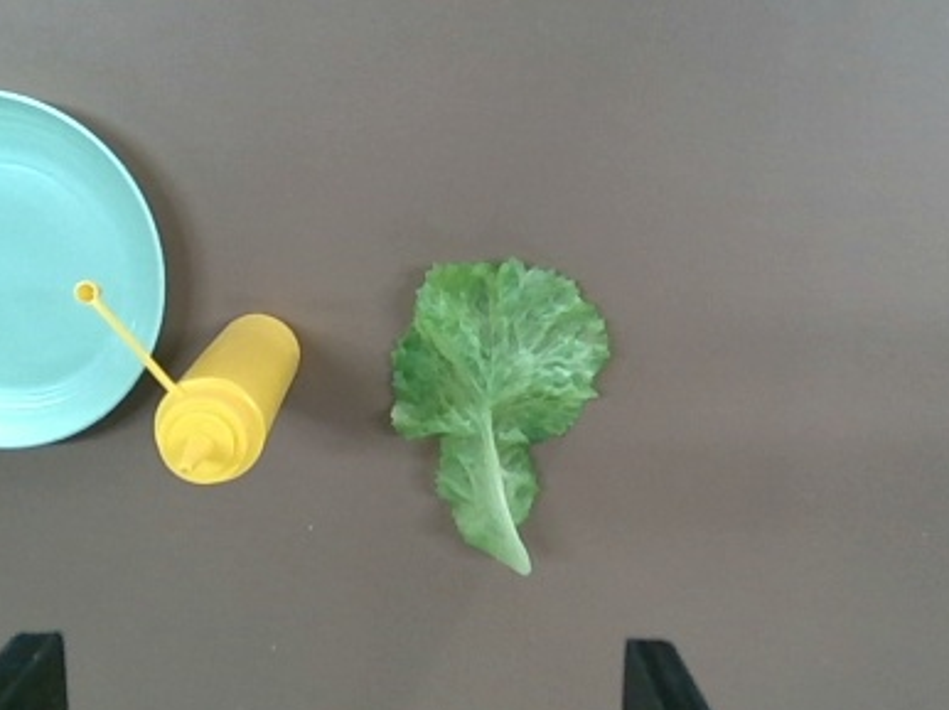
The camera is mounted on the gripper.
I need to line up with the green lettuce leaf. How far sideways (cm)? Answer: 6.0 to the right
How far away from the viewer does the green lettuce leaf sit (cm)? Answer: 52.0
